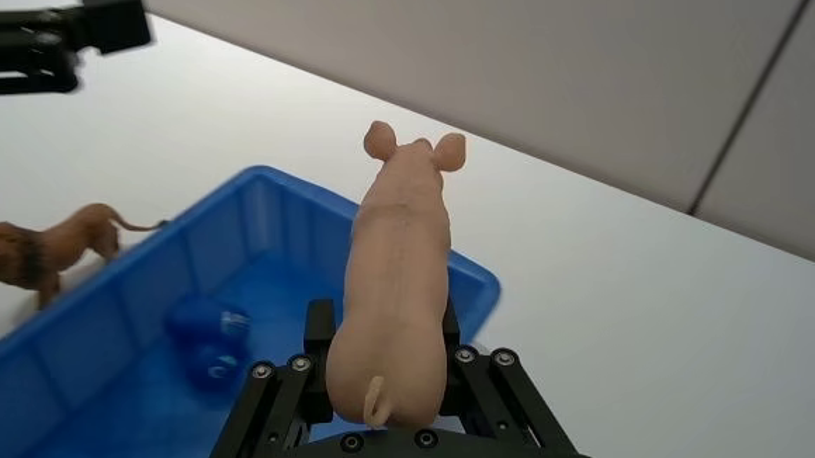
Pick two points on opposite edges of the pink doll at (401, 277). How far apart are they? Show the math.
True size ~ 2.8 cm
Edge pixels: (346, 269), (447, 284)
Size in the image = sqrt((447 - 346)**2 + (284 - 269)**2) = 102 px
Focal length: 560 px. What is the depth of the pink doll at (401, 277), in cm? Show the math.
Distance = focal length * true size / size in the image = 560 * 2.8 / 102 = 15.4 cm
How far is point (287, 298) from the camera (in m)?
0.368
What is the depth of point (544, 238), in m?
0.431
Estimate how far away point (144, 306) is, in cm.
31.5
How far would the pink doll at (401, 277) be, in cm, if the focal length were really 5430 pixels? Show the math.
Distance = focal length * true size / size in the image = 5430 * 2.8 / 102 = 149.1 cm
